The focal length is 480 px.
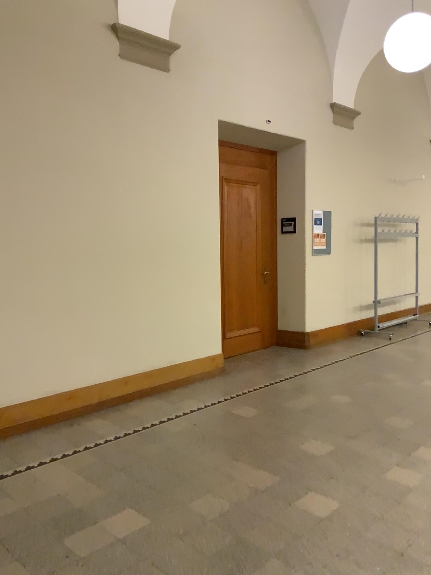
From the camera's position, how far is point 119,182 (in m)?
4.19

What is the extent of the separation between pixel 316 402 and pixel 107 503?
2121mm

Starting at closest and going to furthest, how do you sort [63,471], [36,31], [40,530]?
[40,530] → [63,471] → [36,31]

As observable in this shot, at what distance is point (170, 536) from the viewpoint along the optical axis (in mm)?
2238

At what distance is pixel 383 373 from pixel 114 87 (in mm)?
3783

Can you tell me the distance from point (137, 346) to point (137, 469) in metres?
1.62

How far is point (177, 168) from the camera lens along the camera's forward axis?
15.4 ft

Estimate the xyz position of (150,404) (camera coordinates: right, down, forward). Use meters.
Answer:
(-0.56, 1.07, 4.12)

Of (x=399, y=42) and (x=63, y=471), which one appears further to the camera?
(x=399, y=42)

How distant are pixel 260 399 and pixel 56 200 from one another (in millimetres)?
2393

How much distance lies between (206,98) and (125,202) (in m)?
1.48

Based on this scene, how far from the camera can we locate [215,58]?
4.94 m

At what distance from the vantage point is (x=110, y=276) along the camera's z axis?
4168 millimetres

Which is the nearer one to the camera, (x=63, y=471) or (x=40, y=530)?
(x=40, y=530)

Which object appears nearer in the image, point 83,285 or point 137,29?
point 83,285

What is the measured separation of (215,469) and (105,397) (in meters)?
1.58

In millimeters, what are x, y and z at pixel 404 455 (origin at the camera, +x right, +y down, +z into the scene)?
(1199, 1105, 3014)

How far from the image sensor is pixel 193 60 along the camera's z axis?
187 inches

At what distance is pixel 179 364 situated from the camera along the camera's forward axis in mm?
4789

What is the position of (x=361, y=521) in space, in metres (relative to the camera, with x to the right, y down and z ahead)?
(0.72, 1.17, 2.33)

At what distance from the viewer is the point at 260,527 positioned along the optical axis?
7.52 ft

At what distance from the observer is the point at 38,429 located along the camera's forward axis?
11.8ft

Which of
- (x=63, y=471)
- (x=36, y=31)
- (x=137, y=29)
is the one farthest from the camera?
(x=137, y=29)
